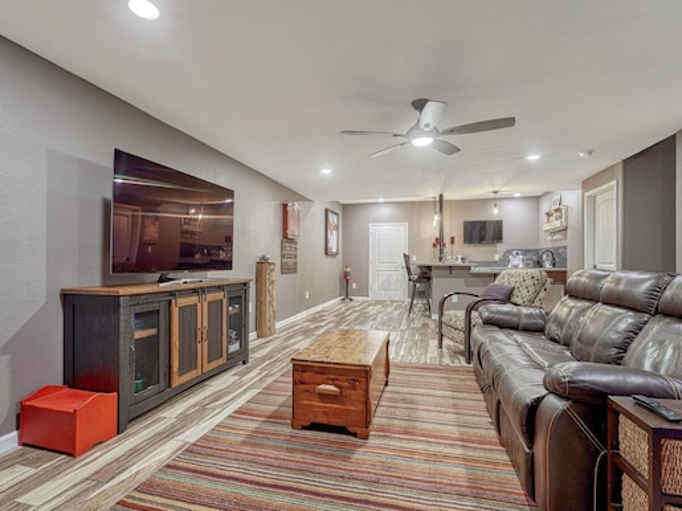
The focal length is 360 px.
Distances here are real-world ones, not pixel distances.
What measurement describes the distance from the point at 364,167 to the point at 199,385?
328 centimetres

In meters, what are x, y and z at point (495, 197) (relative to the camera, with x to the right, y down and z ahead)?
(3.47, -1.30, 8.21)

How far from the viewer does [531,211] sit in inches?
324

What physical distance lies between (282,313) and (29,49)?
14.2 feet

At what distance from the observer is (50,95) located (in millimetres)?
2227

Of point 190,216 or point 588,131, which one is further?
point 588,131

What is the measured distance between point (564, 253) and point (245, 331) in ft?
20.1

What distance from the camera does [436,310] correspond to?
6449 mm

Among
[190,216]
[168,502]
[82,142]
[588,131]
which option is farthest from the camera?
[588,131]

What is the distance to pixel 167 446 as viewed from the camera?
2.05 m

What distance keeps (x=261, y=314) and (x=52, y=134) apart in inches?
121

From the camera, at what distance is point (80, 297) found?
2248mm

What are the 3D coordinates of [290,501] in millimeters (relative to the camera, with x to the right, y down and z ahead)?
(-228, 1100, 1590)

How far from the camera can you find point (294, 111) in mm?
3016

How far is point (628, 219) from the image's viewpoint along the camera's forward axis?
4.60 meters

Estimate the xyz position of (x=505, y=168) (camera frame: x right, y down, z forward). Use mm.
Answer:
(2264, -1201, 5058)

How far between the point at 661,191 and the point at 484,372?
12.0 ft

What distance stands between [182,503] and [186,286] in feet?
5.04

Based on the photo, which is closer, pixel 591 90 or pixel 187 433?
pixel 187 433

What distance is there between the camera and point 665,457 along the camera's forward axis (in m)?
1.02

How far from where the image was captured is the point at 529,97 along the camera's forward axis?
2813mm

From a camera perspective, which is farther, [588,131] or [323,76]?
[588,131]

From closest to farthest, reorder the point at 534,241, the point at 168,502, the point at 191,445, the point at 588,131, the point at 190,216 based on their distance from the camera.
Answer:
the point at 168,502
the point at 191,445
the point at 190,216
the point at 588,131
the point at 534,241
